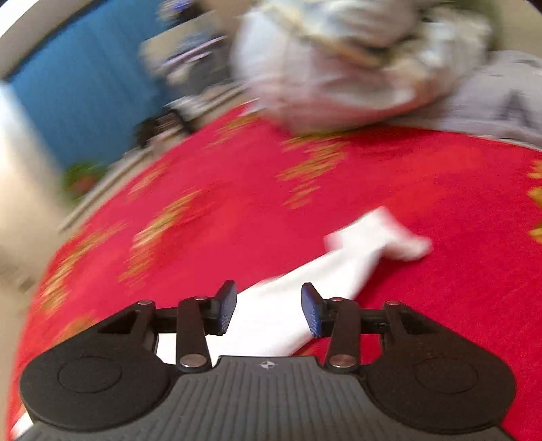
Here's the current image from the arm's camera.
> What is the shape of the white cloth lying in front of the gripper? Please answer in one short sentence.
It is a long, irregular strip with a bent end.
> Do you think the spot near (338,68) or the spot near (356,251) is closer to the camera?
The spot near (356,251)
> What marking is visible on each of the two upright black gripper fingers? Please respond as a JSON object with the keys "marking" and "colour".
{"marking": "horizontal line", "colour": "white"}
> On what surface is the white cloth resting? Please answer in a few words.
A red patterned fabric
